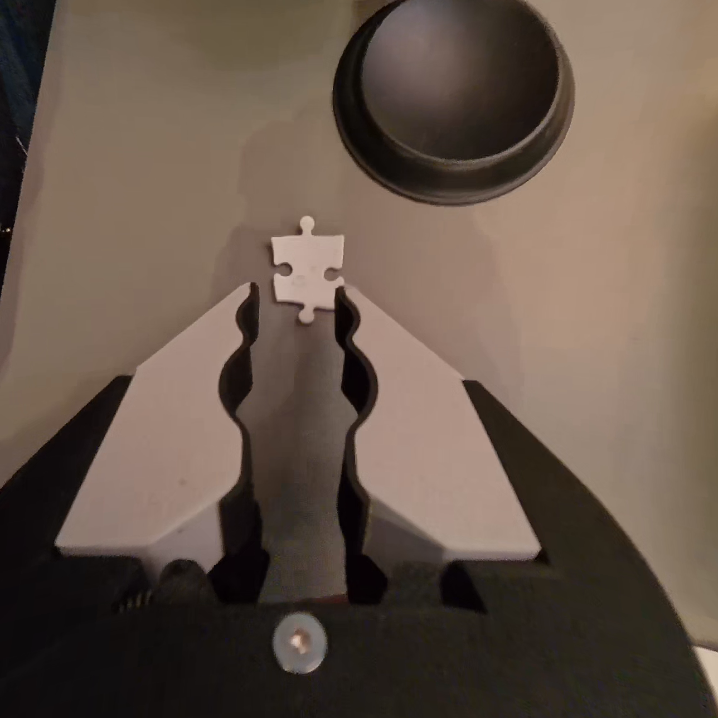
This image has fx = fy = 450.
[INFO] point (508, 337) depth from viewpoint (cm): 17.3
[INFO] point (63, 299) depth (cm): 16.2
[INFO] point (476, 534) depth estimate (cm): 7.0
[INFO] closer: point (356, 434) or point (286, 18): point (356, 434)
